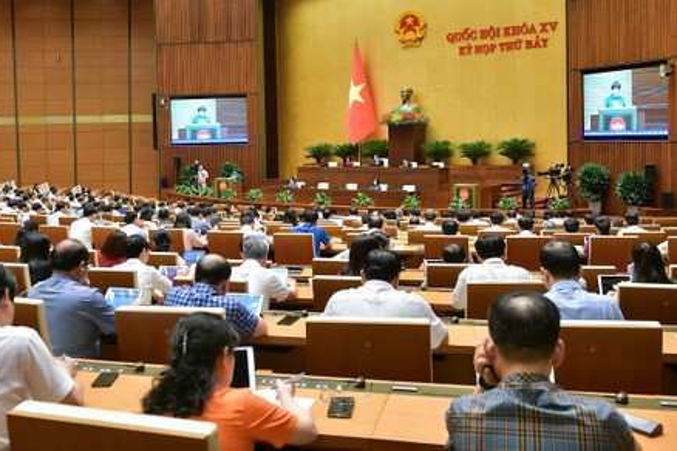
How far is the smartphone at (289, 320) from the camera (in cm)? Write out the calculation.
Edges: (277, 323), (299, 316)
Real span parallel to the image plane: about 12.7 cm
Span in pixels = sqrt((299 - 277)^2 + (323 - 316)^2) = 23 px
Focal length: about 820 px
Distance = focal length * real span / span in pixels = 820 * 12.7 / 23 = 452.8 cm
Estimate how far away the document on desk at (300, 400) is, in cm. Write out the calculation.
Edges: (255, 392), (313, 405)
Real span parallel to the image plane: about 21.0 cm
Span in pixels = sqrt((313 - 255)^2 + (405 - 392)^2) = 59 px
Distance = focal length * real span / span in pixels = 820 * 21.0 / 59 = 291.9 cm
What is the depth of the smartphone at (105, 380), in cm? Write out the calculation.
Edges: (91, 385), (119, 373)
Real span parallel to the image plane: about 12.2 cm
Span in pixels = sqrt((119 - 91)^2 + (385 - 373)^2) = 30 px
Distance = focal length * real span / span in pixels = 820 * 12.2 / 30 = 333.5 cm
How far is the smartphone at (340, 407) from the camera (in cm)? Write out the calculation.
Edges: (327, 407), (354, 407)
Real span parallel to the image plane: about 9.1 cm
Span in pixels = 354 - 327 = 27 px
Distance = focal length * real span / span in pixels = 820 * 9.1 / 27 = 276.4 cm
